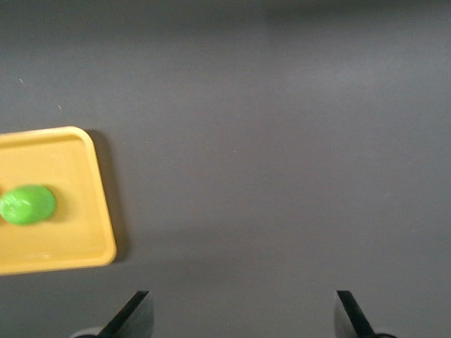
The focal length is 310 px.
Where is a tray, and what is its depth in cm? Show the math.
Location: (81, 240)
Edges: (45, 129), (58, 269)
Apparent span = sqrt((58 - 45)^2 + (269 - 129)^2) = 141 px
Real span ≈ 26.7 cm
Distance from the camera = focal length * real span / apparent span = 310 * 26.7 / 141 = 58.7 cm
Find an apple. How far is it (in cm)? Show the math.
Location: (28, 204)
Edges: (28, 185), (28, 224)
Apparent span = 224 - 185 = 39 px
Real span ≈ 7.1 cm
Distance from the camera = focal length * real span / apparent span = 310 * 7.1 / 39 = 56.4 cm
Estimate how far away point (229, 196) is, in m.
0.582
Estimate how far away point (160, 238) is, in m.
0.605
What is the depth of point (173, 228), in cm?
59.9
